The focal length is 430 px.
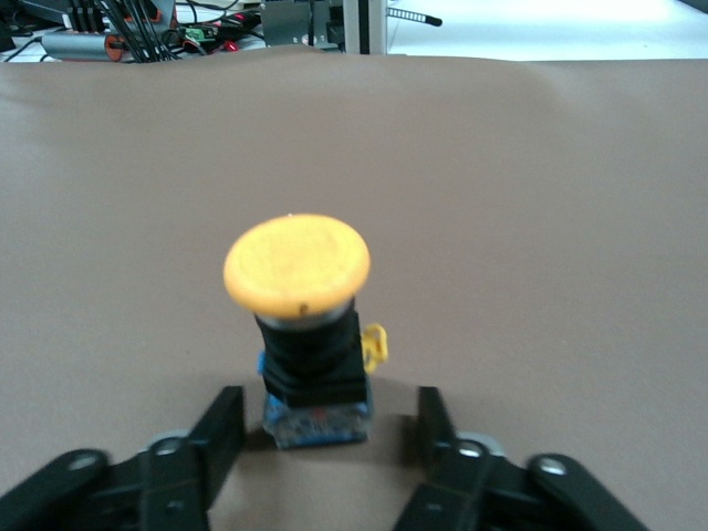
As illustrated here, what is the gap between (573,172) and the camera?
0.281m

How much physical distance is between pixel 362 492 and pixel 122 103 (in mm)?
438

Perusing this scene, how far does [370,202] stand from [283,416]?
160 millimetres

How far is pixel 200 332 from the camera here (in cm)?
19.3

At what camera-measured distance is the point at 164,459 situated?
0.364 ft

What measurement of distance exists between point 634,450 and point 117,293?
0.759 feet

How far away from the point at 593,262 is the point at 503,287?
0.168 feet

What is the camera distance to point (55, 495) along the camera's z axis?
9.6 centimetres

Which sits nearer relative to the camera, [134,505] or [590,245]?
[134,505]

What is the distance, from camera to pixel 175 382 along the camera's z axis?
0.173 m

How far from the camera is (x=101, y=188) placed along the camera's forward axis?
29.7 cm

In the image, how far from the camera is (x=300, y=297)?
0.316ft

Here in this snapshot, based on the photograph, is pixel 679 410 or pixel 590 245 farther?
pixel 590 245

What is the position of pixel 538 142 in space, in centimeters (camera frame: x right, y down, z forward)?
(13.4, -9.5, 31.6)

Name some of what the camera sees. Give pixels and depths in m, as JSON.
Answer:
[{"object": "button", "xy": [299, 266], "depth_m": 0.102}]

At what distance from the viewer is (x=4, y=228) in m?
0.264

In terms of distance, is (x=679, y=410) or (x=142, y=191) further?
(x=142, y=191)

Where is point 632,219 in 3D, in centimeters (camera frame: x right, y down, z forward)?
(15.5, -2.9, 24.0)
